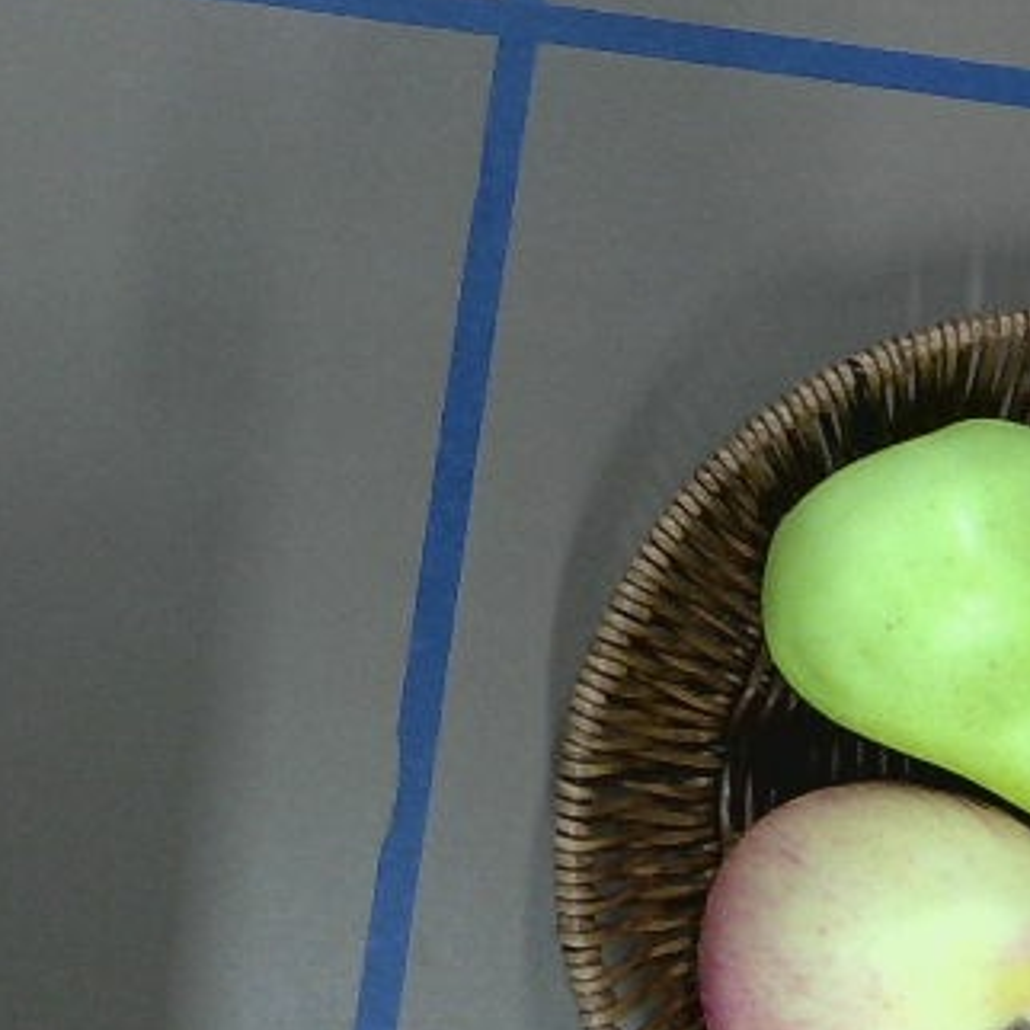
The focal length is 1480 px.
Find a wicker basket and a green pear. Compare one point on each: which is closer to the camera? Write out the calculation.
Wicker basket: pixel (686, 740), depth ~ 33.5 cm
Green pear: pixel (951, 583), depth ~ 28.9 cm
Compare the depths: 28.9 < 33.5
Closer: green pear
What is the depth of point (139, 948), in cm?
34.9
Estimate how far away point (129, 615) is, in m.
0.36
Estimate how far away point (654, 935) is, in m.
0.33
